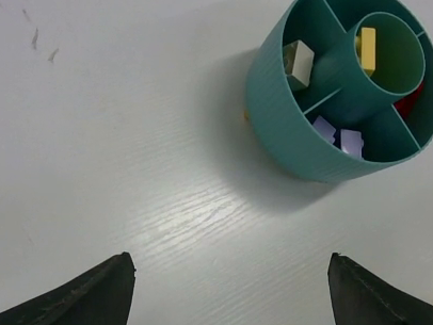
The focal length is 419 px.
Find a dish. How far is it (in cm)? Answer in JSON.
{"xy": [297, 139], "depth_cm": 30.6}
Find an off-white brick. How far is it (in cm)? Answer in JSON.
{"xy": [300, 62], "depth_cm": 32.0}
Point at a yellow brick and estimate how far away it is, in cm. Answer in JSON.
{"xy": [368, 44], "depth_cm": 28.5}
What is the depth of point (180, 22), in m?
0.366
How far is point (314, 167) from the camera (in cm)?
33.0
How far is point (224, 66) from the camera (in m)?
0.375
